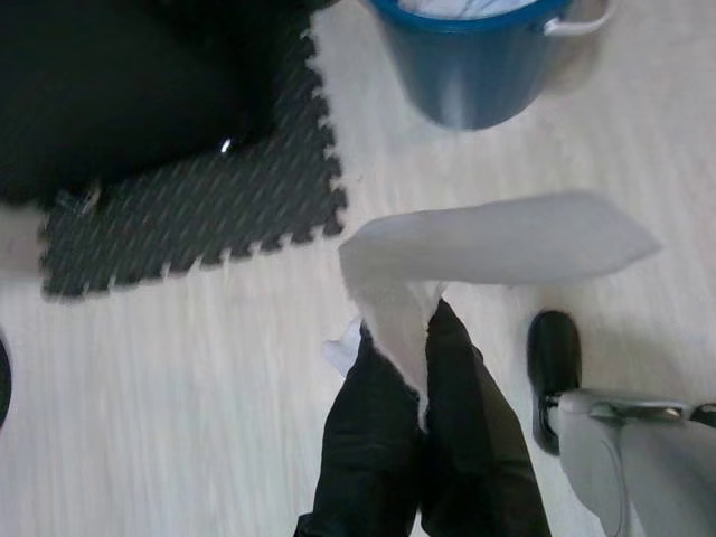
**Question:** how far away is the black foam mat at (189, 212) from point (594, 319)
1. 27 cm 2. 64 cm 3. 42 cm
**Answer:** 2

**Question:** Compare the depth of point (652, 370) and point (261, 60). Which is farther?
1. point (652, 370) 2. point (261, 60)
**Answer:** 2

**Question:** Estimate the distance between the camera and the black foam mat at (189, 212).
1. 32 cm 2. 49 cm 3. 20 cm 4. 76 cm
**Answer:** 4

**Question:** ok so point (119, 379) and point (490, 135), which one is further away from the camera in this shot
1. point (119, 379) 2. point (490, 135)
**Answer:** 1

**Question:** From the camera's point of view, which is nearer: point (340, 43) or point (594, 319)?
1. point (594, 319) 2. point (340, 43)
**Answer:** 1

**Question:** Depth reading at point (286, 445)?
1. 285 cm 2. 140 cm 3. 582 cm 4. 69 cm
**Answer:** 4

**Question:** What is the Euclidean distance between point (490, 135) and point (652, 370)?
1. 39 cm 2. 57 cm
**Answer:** 1

